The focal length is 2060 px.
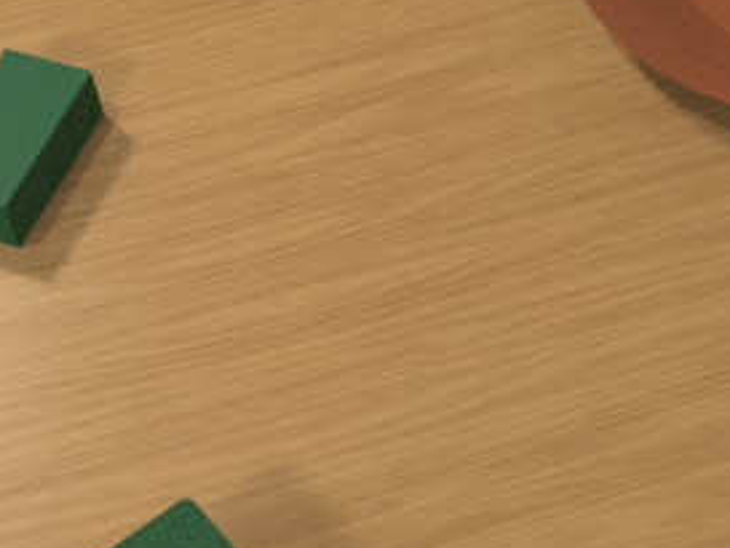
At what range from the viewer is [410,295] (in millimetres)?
719

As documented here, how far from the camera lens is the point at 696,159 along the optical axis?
0.743 m

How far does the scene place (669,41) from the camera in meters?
0.756

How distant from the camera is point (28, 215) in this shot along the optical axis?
74.5 centimetres
